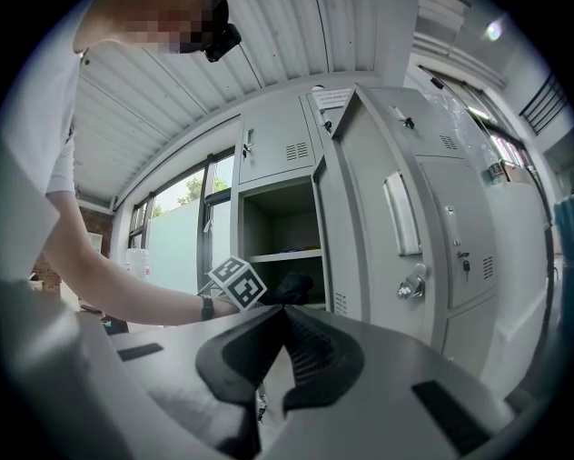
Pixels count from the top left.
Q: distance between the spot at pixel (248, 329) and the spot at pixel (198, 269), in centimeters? 146.2 centimeters
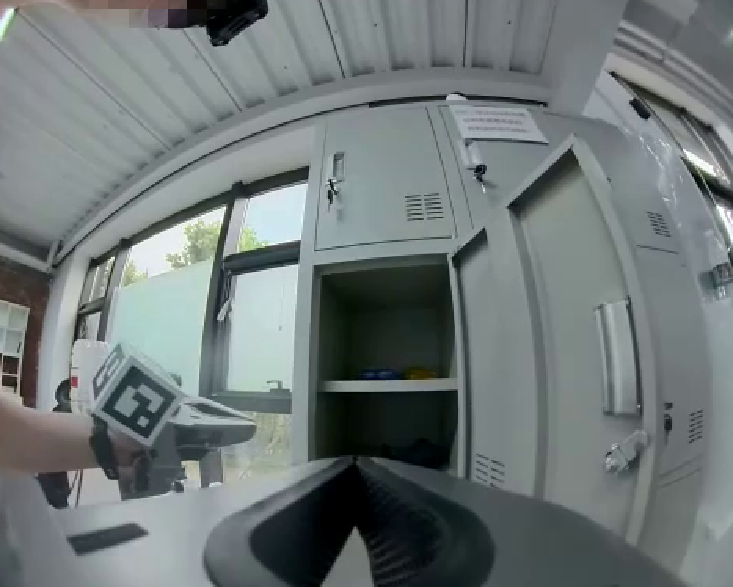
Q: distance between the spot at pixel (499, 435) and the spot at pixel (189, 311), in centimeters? 174.2 centimeters
